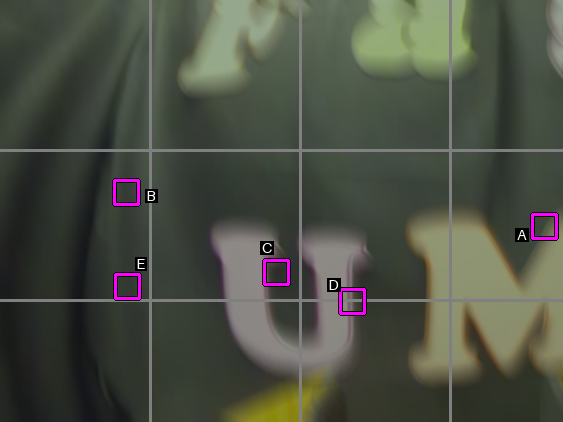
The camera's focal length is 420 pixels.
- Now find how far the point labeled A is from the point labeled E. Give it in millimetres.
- 823 mm
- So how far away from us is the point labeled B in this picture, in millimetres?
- 866 mm
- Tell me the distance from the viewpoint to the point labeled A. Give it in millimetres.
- 560 mm
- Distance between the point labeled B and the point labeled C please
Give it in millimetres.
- 399 mm
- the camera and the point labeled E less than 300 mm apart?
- nope
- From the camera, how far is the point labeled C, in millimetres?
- 721 mm
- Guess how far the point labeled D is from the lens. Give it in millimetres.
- 664 mm
